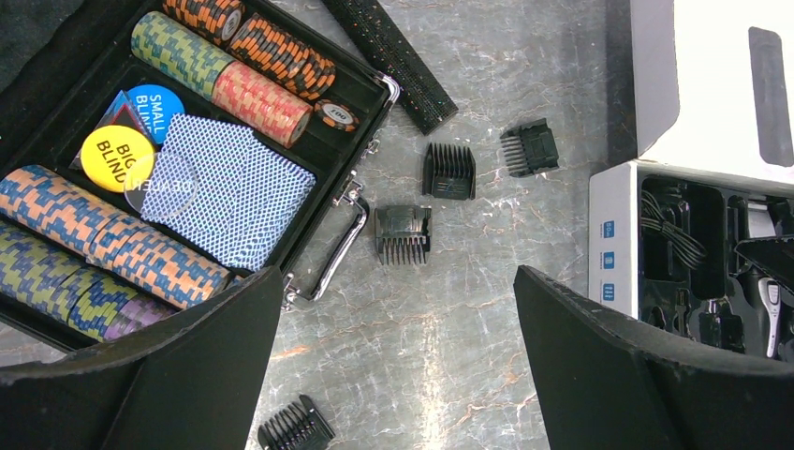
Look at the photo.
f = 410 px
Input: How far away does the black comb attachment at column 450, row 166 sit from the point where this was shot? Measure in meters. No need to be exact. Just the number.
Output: 0.37
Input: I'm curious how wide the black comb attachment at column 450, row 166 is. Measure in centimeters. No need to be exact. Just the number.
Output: 5
